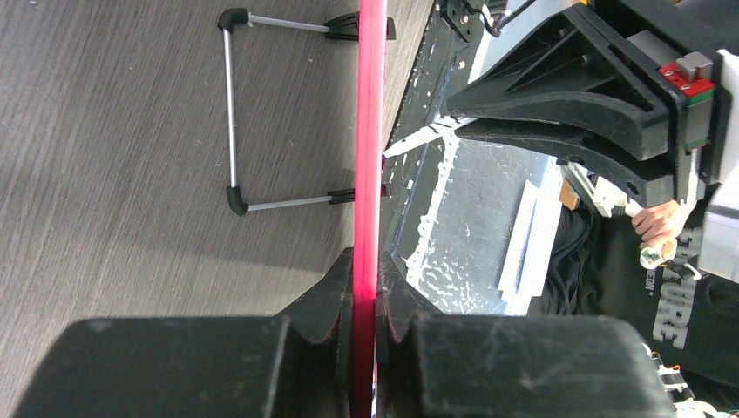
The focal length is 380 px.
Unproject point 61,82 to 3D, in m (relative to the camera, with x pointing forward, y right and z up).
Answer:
(0.222, -0.184, 0.077)

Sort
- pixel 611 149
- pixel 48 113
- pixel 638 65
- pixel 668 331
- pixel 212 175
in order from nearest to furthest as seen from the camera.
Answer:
pixel 638 65
pixel 611 149
pixel 48 113
pixel 212 175
pixel 668 331

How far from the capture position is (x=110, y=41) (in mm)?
235

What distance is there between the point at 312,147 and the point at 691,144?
280mm

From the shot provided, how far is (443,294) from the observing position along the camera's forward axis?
0.570 metres

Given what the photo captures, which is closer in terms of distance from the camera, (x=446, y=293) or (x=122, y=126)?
(x=122, y=126)

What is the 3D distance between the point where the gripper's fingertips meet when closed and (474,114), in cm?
12.1

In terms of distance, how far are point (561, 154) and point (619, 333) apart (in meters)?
0.192

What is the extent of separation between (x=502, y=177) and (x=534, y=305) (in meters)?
0.415

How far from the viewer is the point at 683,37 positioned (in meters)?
0.145

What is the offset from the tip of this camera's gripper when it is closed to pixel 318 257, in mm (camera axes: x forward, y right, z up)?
(237, -49, -29)

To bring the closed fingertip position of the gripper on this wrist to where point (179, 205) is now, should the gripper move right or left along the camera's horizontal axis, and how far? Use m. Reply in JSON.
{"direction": "left", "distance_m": 0.140}

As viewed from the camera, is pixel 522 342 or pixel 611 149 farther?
pixel 611 149

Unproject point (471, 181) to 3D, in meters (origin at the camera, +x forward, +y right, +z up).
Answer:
(0.572, 0.155, 0.046)

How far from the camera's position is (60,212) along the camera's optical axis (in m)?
0.232

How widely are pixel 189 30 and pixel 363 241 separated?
0.254 metres

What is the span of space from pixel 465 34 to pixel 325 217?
31.3 centimetres

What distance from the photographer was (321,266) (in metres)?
0.391

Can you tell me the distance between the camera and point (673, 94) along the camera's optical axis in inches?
5.36

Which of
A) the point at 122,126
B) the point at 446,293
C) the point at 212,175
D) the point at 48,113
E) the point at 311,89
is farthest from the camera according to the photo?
the point at 446,293

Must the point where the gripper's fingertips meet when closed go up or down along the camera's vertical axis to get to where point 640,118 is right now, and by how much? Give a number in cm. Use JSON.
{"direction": "up", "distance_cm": 5.3}

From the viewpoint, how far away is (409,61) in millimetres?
435

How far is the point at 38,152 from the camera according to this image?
22.1cm

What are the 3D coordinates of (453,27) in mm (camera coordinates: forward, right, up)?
(473, 107, 233)

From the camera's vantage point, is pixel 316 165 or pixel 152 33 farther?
pixel 316 165

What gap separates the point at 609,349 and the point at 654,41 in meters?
0.179

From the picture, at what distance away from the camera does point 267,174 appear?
0.330m
